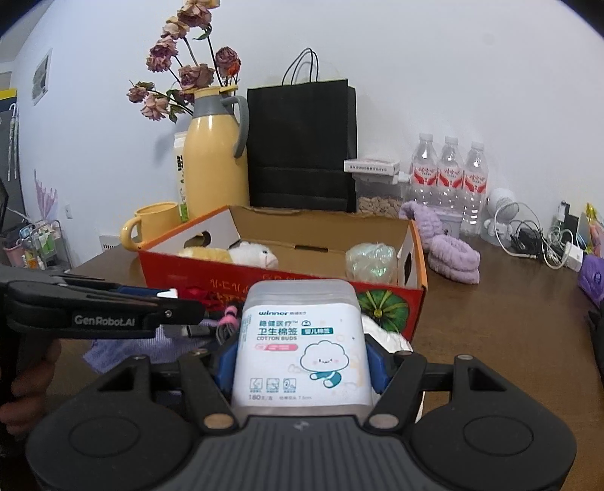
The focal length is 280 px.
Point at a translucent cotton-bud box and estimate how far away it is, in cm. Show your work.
Position in the image: (300, 340)
Opposite edges: (237, 350), (366, 350)
Size in the image = 366 - 237 = 129 px
True size ≈ 5.4 cm
Depth = focal length * true size / size in the image = 280 * 5.4 / 129 = 11.7 cm
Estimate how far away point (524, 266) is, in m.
0.437
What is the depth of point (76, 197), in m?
1.143
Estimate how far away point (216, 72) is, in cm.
49.3
